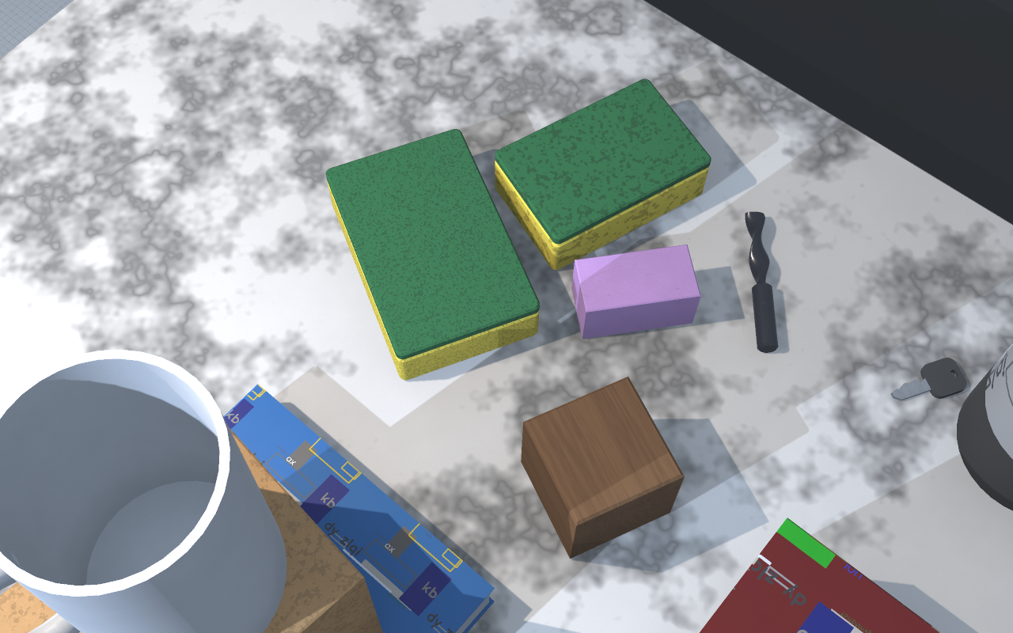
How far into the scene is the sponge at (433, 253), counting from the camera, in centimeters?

61 centimetres

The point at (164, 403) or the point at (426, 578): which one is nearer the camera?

the point at (164, 403)

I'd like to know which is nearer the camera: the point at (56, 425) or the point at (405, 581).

the point at (56, 425)

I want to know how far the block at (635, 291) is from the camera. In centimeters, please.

61 centimetres

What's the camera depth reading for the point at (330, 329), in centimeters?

63 centimetres

